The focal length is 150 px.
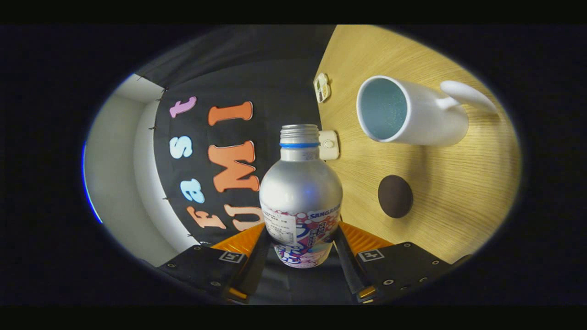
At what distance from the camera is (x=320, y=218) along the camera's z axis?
9.1 centimetres

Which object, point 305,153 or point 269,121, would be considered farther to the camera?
point 269,121

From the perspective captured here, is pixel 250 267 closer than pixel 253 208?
Yes

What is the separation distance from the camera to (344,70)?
0.269 meters

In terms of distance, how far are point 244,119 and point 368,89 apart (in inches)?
29.30

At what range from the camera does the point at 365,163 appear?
0.293 meters

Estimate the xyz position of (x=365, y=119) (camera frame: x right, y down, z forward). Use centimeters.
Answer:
(6.5, -5.5, 12.3)

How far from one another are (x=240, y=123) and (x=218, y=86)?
1.032 feet

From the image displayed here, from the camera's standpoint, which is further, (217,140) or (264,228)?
(217,140)

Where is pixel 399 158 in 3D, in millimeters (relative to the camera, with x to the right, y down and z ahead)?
(150, -22, 182)

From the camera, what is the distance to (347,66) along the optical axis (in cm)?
24.4

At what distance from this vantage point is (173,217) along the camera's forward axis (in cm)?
88.3

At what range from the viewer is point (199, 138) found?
2.406ft

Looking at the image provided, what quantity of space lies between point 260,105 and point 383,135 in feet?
2.449

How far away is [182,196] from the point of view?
829 mm

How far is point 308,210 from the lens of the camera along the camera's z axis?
8.7 centimetres

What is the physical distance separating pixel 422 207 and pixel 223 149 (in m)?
0.873
